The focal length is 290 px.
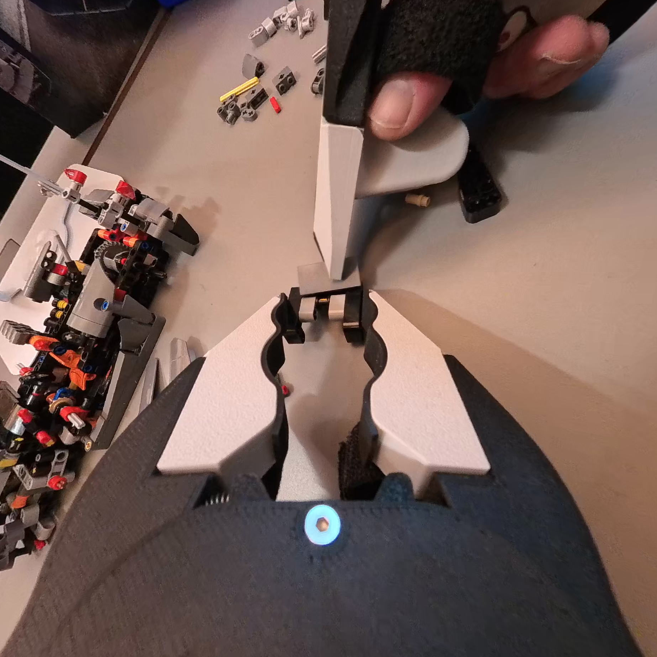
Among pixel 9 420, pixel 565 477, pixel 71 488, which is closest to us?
pixel 565 477

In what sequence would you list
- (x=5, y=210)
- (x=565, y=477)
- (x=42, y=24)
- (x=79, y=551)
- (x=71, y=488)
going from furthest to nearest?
(x=5, y=210) > (x=42, y=24) > (x=71, y=488) > (x=565, y=477) > (x=79, y=551)

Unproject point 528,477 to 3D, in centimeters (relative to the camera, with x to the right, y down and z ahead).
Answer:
(4.2, 3.1, 6.1)

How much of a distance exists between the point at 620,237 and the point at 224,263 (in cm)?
21.1

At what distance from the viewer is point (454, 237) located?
142 millimetres

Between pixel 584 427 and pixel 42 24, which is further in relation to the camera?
pixel 42 24

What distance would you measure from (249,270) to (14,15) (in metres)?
0.376

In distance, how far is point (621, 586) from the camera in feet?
0.308

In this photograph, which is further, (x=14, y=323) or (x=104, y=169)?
(x=104, y=169)

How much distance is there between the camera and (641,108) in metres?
0.123

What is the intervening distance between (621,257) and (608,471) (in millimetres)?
80

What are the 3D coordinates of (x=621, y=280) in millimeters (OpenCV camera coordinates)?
(113, -19, 112)

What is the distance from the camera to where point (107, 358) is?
211mm

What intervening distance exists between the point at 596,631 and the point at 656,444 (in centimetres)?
9.1

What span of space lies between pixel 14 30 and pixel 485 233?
0.478 meters

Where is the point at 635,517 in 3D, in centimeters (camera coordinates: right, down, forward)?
(10.0, 6.2, 9.6)

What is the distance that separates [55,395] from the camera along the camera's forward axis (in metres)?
0.200

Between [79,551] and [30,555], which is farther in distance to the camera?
[30,555]

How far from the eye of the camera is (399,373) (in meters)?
0.087

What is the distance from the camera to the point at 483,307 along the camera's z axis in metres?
0.130

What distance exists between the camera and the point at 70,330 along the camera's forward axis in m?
0.211

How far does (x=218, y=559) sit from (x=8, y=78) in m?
0.521

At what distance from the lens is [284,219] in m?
0.191
